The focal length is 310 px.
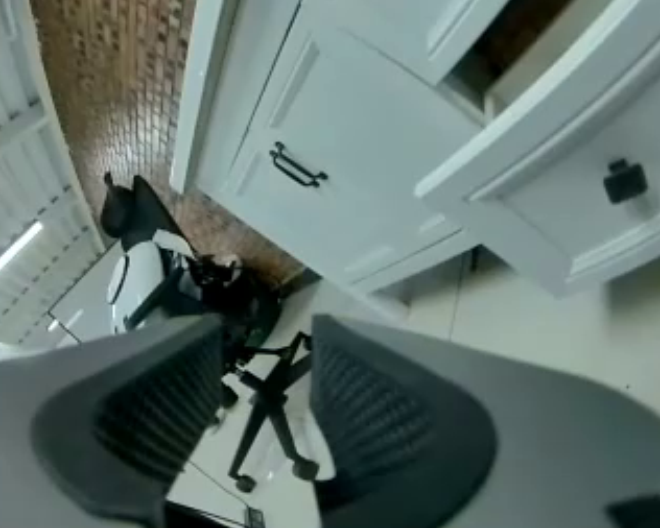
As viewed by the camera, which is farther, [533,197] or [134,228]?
[134,228]

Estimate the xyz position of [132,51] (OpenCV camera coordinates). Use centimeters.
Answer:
(-94.2, -97.2, 106.7)

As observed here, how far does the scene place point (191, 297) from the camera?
91.8 centimetres

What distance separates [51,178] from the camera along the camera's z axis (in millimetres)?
3402

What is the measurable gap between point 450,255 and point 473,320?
202 mm

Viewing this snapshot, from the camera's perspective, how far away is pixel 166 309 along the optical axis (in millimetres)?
900

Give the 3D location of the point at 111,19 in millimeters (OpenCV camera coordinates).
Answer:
(-1013, -1082, 929)

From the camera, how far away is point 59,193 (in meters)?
3.860

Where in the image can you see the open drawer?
(648,149)

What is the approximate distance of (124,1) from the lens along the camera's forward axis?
2.701 feet

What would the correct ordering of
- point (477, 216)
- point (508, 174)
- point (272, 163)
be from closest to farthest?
1. point (508, 174)
2. point (477, 216)
3. point (272, 163)

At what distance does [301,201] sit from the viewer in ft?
2.317

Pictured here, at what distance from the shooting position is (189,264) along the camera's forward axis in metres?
1.024

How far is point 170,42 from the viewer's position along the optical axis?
3.162 feet

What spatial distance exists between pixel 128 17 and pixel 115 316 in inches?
49.73

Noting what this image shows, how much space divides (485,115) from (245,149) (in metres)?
0.473

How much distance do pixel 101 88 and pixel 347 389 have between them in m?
2.221

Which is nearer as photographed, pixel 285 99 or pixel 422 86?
pixel 422 86
